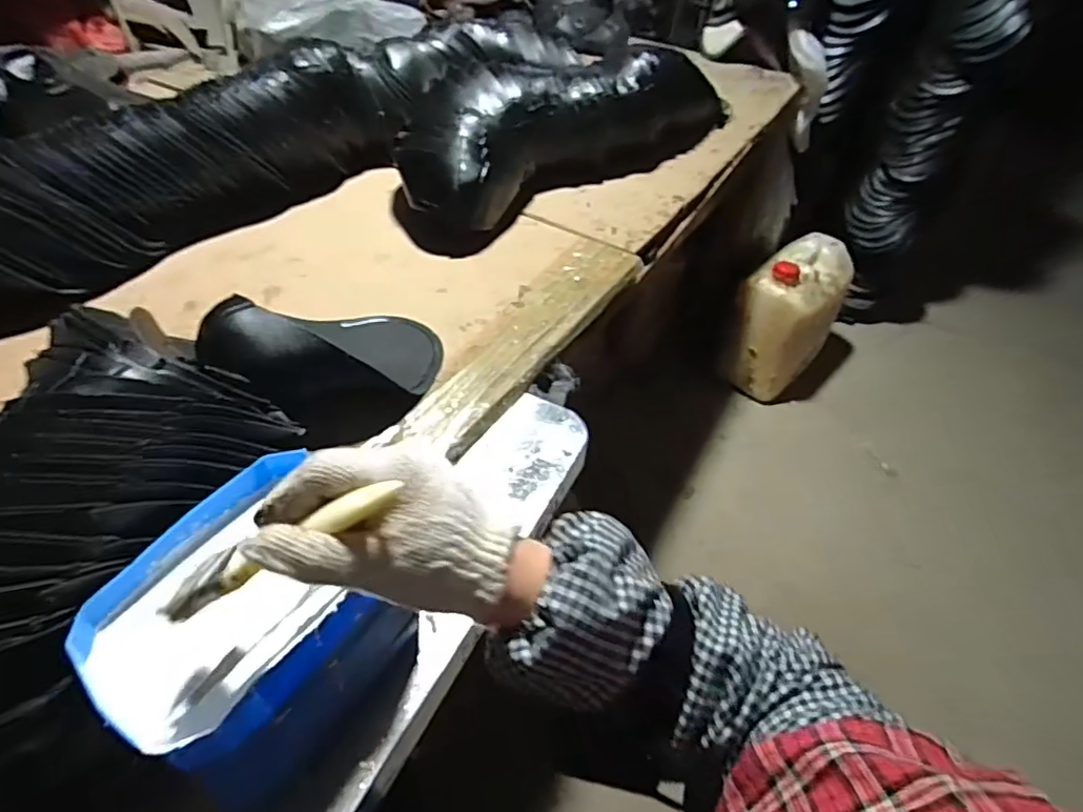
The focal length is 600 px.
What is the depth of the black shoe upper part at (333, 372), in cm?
63.4
